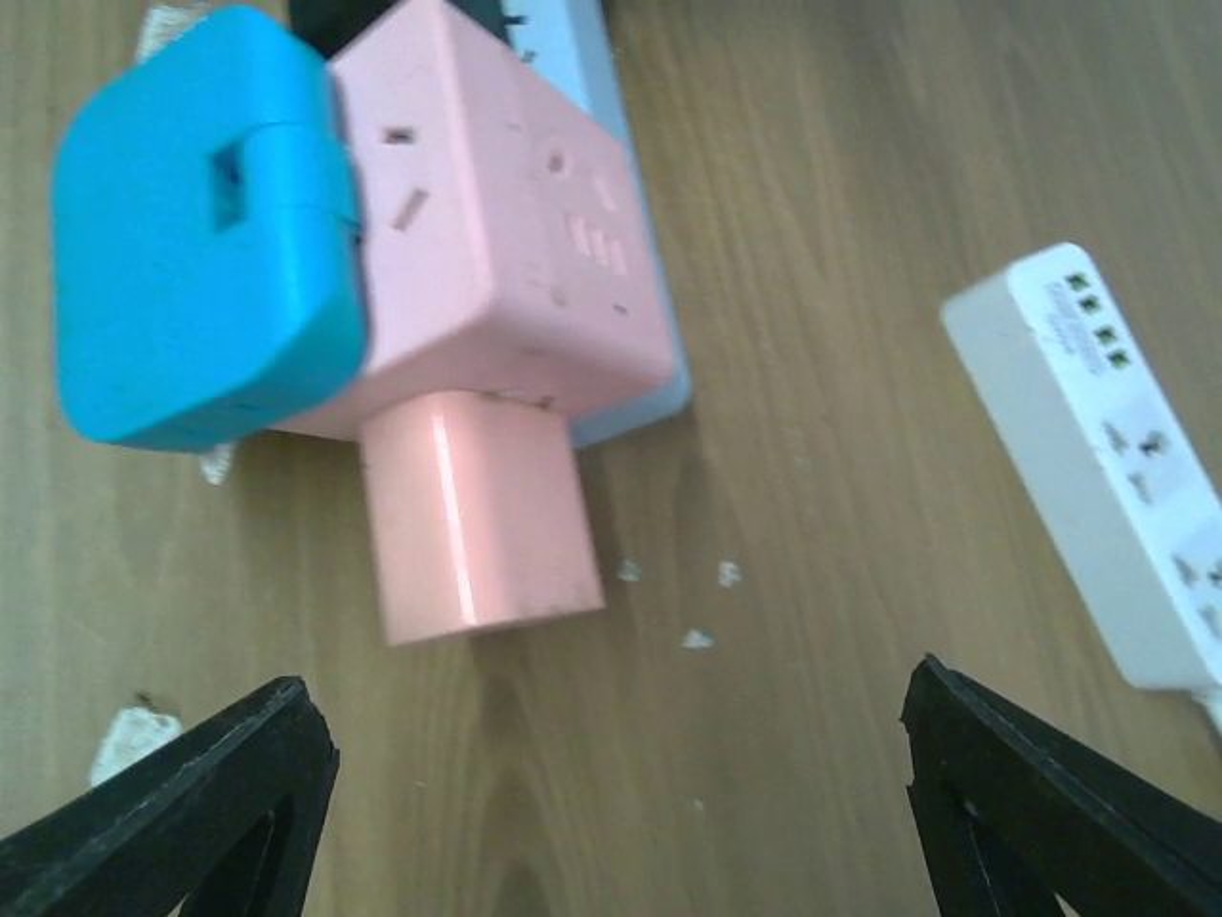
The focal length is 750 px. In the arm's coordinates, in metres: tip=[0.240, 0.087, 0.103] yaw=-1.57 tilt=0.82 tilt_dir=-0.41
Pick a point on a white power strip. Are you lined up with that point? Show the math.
White power strip: pixel (1114, 476)
Going straight down, the gripper lands at: (463, 700)
Offset right in the picture ~ 0.206 m
Offset up in the picture ~ 0.067 m
Picture right, in the arm's axes = (cos(yaw), sin(yaw)) = (cos(-1.57), sin(-1.57)) = (0.001, -1.000)
Picture up, in the arm's axes = (-sin(yaw), cos(yaw)) = (1.000, 0.001)
Move = offset right * picture right + offset up * picture up = 0.206 * (0.001, -1.000) + 0.067 * (1.000, 0.001) = (0.067, -0.206) m
New position = tip + move = (0.240, 0.087) + (0.067, -0.206) = (0.307, -0.119) m
Length of the move = sqrt(0.067**2 + (-0.206)**2) = 0.217 m
Lined up (within 0.02 m)? 0.217 >= 0.02, so no
